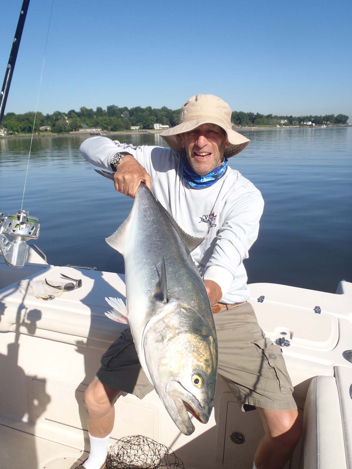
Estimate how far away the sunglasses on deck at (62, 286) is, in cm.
307.2
